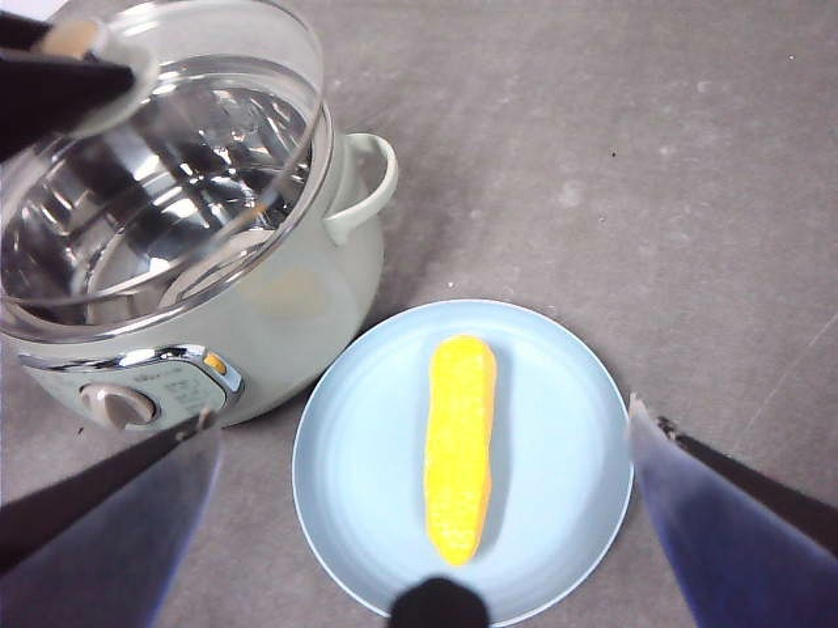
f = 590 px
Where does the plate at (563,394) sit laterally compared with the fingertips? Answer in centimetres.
My estimate is 8.5 centimetres to the right.
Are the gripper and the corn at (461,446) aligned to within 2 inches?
no
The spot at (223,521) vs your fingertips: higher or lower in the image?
In the image, the spot at (223,521) appears lower than the fingertips.
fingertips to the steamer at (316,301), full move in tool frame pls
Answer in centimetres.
It's 6.8 centimetres to the left, 5.0 centimetres down and 21.6 centimetres forward in the gripper's frame.
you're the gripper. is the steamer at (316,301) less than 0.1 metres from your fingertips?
no
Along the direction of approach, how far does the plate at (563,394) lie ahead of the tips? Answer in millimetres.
Close to 213 millimetres.
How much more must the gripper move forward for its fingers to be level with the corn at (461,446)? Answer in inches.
About 6.6 inches, forward only.
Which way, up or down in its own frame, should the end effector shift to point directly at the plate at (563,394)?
For pointing at the plate at (563,394), the required vertical shift in the gripper's own frame is down.
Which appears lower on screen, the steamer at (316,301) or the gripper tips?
In the image, the gripper tips appear lower than the steamer at (316,301).
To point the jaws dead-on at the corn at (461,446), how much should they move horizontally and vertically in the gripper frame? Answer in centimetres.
To line the gripper up with the corn at (461,446) in its own frame, it should move 1.8 centimetres to the right and 11.8 centimetres down.
